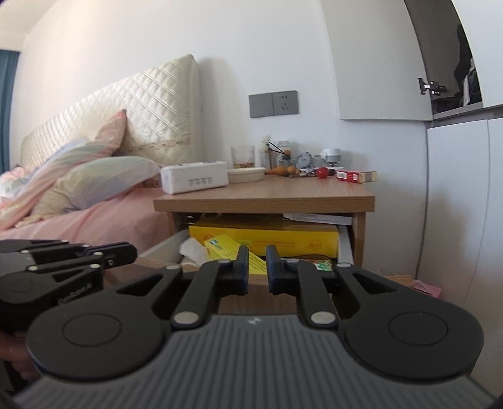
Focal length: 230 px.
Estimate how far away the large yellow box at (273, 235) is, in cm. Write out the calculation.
Actual span: about 27.1 cm
Edges: (189, 232), (338, 238)
Span in the image = sqrt((338 - 189)^2 + (238 - 232)^2) = 149 px
Depth = focal length * actual span / span in the image = 230 * 27.1 / 149 = 41.8 cm
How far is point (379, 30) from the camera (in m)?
0.591
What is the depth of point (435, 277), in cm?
57.7
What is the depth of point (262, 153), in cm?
75.3
